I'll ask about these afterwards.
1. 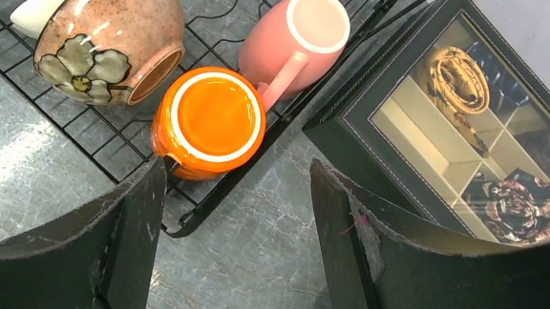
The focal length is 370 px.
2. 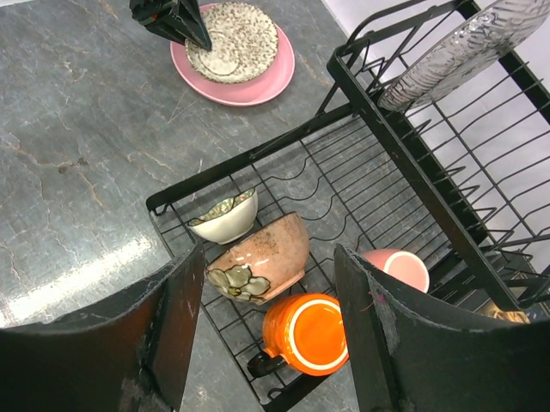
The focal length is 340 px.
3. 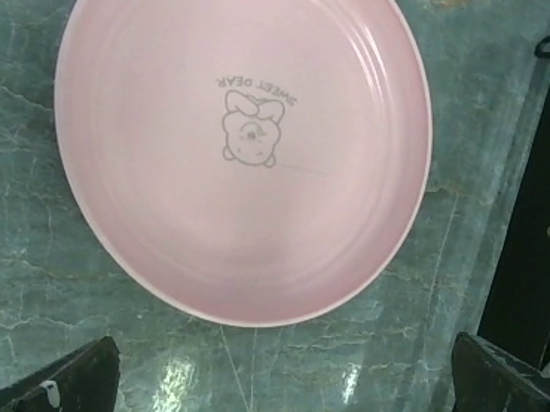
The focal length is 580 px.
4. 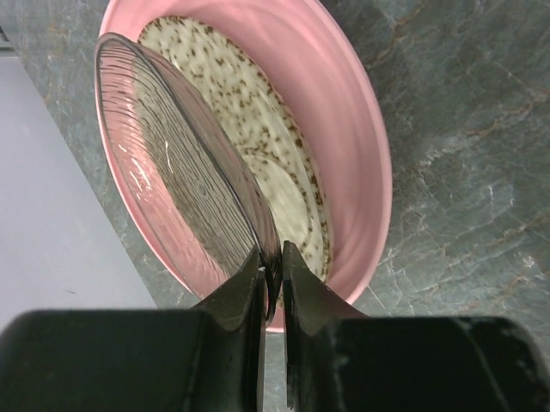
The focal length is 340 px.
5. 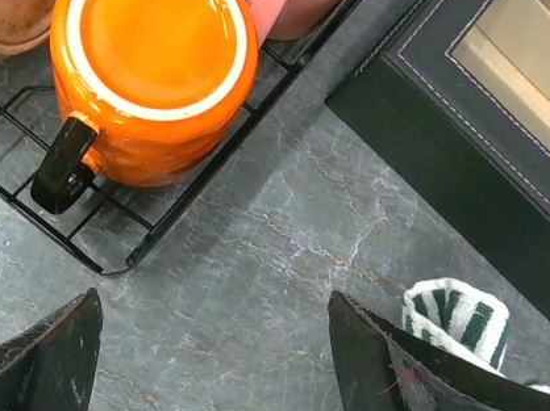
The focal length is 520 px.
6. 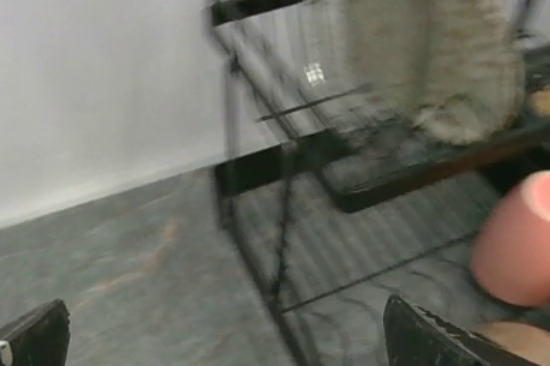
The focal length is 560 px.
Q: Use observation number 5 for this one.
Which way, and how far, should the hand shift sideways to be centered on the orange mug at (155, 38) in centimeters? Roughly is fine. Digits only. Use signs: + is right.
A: -2
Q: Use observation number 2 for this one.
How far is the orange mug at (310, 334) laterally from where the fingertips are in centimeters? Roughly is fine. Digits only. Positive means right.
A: 4
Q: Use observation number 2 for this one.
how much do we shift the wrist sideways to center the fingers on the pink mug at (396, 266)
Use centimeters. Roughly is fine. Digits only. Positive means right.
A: 14
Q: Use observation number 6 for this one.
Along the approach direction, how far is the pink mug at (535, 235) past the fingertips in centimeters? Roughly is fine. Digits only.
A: 20
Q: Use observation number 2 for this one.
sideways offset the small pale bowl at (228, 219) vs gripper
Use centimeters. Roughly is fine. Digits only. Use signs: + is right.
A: -5
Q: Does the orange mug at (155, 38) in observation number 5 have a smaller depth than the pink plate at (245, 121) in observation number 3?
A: yes
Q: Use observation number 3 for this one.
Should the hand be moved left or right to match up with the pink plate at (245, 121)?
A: left
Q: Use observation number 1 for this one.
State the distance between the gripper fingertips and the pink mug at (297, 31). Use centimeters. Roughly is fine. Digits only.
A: 18
